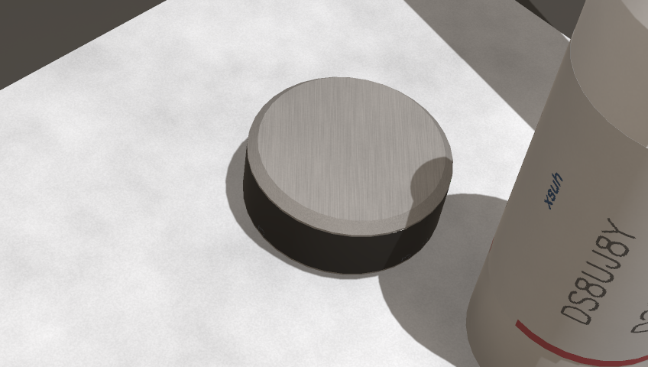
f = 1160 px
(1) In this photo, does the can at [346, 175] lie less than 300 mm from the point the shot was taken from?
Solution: No.
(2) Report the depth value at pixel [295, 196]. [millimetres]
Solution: 453 mm.
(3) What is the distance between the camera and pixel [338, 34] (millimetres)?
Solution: 565 mm.
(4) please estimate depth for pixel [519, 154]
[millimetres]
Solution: 528 mm.
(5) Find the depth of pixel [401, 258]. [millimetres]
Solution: 473 mm.
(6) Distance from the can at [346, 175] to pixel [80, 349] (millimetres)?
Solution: 123 mm.
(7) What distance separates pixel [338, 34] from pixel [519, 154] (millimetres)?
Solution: 107 mm.
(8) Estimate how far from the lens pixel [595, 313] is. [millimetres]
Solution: 391 mm.
